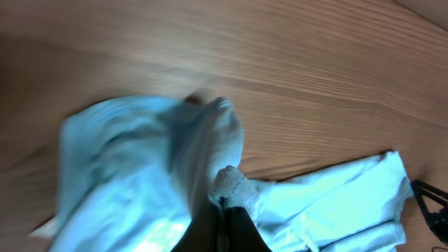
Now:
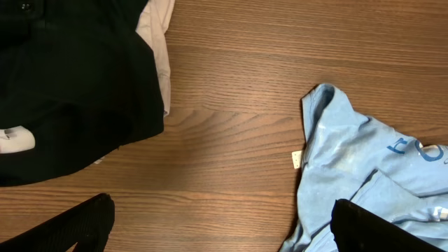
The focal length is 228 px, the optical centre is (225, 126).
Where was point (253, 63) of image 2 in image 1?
[146, 77]
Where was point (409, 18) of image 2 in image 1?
[338, 44]
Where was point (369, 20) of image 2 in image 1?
[300, 39]
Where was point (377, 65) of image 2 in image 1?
[302, 93]
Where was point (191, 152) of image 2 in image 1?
[36, 210]
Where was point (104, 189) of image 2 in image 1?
out of view
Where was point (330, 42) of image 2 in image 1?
[255, 59]
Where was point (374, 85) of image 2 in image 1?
[296, 116]
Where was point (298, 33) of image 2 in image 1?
[215, 41]
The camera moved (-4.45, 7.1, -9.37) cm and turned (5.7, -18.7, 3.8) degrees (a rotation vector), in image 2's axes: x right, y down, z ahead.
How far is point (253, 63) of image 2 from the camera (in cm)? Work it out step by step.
In image 1: (146, 77)
Lens distortion: small
With the camera's turn undone = (146, 77) rotated by (-5.7, 18.7, -3.8) degrees = (222, 105)
Disparity in y = 105 - 63 = 42 px
Pixels from centre = 105 - 126 = -21 px
Depth = (focal length * move down - pixels from centre * move ahead) / disparity = (228 * 7.1 - (-21) * (-9.37)) / 42 = (1618.8 - 196.77) / 42 = 1422.03 / 42 = 33.9 cm
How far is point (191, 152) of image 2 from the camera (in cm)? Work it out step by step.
In image 1: (36, 210)
Lens distortion: small
With the camera's turn undone = (36, 210) rotated by (-5.7, 18.7, -3.8) degrees = (138, 228)
Disparity in y = 228 - 152 = 76 px
Pixels from centre = 228 - 126 = 102 px
Depth = (focal length * move down - pixels from centre * move ahead) / disparity = (228 * 7.1 - 102 * (-9.37)) / 76 = (1618.8 - (-955.74)) / 76 = 2574.54 / 76 = 33.9 cm
